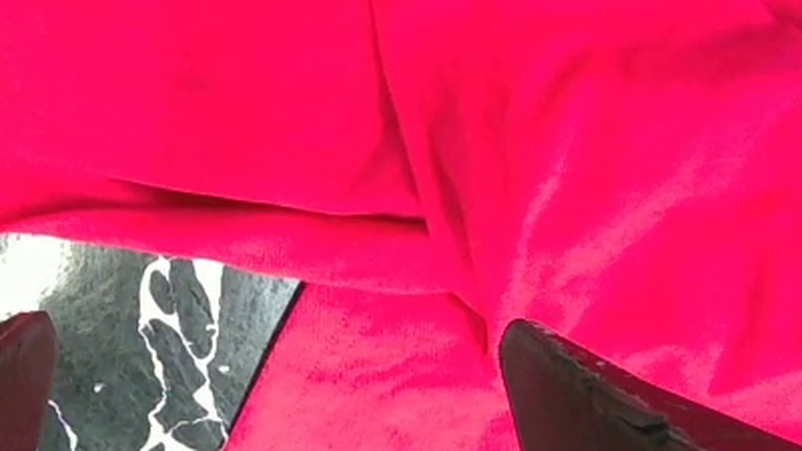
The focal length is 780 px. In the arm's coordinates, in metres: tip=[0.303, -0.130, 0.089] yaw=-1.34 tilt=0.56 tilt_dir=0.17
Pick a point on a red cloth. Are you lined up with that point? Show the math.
Red cloth: pixel (416, 33)
Where the gripper would land: (270, 237)
Offset right in the image ≈ 0.036 m
Offset up in the image ≈ 0.054 m
Image right, in the arm's axes = (cos(yaw), sin(yaw)) = (cos(-1.34), sin(-1.34)) = (0.229, -0.973)
Image up, in the arm's axes = (-sin(yaw), cos(yaw)) = (0.973, 0.229)
Move = offset right · image right + offset up · image up = 0.036 · (0.229, -0.973) + 0.054 · (0.973, 0.229) = (0.061, -0.023) m
Goal = tip + move = (0.303, -0.130) + (0.061, -0.023) = (0.364, -0.153) m
Distance to move = √(0.061² + (-0.023)²) = 0.065 m
Lined up (within 0.02 m)? 0.065 ≥ 0.02, so no
